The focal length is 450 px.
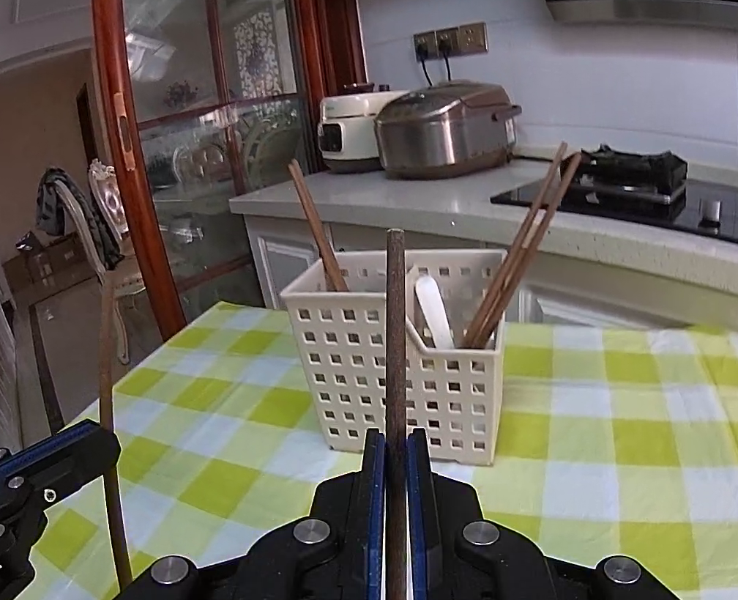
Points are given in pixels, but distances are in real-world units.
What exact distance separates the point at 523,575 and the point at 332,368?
0.883 ft

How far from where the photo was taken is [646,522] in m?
0.240

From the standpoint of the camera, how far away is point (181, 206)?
1250 mm

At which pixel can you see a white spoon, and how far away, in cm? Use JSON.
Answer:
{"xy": [434, 307], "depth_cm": 33.6}

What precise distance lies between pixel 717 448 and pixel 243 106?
1.463m

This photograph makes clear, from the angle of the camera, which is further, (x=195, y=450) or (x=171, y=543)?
(x=195, y=450)

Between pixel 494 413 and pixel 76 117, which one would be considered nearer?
pixel 494 413

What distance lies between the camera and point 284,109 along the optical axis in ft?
4.751

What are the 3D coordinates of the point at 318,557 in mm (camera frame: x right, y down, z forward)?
(-10, 45, 70)

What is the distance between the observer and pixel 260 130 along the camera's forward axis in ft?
4.585

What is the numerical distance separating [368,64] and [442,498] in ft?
5.188

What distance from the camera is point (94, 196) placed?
8.902ft

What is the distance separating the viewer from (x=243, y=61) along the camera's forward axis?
1281mm

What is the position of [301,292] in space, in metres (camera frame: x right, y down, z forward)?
(-0.046, -0.005, 0.308)

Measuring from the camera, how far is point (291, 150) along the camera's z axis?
1515mm

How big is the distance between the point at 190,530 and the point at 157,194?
1112 mm

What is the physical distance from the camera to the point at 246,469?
360mm
